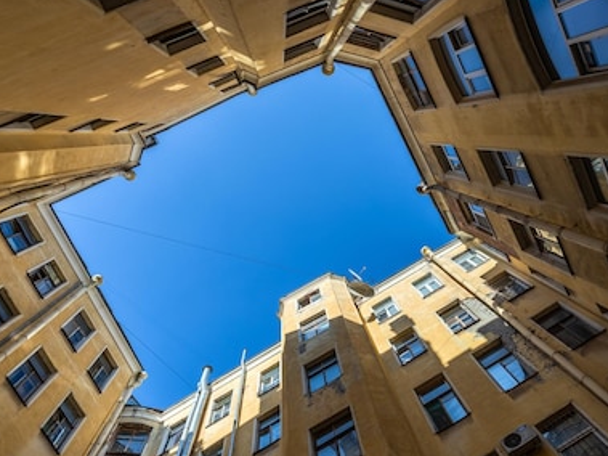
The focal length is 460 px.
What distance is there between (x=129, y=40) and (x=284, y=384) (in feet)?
38.8

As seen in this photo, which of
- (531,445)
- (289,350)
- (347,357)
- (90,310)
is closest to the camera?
(531,445)

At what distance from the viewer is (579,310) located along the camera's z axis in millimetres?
14070

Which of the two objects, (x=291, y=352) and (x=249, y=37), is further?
(x=291, y=352)

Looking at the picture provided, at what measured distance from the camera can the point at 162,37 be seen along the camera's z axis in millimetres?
11774

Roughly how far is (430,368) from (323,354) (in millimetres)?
4154

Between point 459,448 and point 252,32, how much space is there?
40.8 ft

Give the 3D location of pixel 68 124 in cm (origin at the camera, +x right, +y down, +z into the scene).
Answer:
(-703, -314, 1542)

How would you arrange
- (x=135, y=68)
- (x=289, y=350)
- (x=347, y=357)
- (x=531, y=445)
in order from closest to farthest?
(x=531, y=445) → (x=135, y=68) → (x=347, y=357) → (x=289, y=350)

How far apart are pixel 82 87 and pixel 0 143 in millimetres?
3283

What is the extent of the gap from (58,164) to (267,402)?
12.3 m

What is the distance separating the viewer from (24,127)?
14528 mm

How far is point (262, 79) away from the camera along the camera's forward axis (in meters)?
20.3

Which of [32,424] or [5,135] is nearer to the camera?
[5,135]

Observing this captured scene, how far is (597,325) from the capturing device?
13.2 meters

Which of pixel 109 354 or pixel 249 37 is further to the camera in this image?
pixel 109 354

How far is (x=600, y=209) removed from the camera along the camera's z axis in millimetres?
9462

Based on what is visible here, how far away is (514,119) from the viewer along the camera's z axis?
10.8 meters

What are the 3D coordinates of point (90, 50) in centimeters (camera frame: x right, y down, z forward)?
(-422, -359, 1023)

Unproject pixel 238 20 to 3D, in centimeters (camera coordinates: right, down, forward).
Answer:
(-145, -489, 1132)

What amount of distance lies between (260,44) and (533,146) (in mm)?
8289

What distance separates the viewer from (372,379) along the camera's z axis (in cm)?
1475

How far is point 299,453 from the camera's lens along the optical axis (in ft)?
42.4
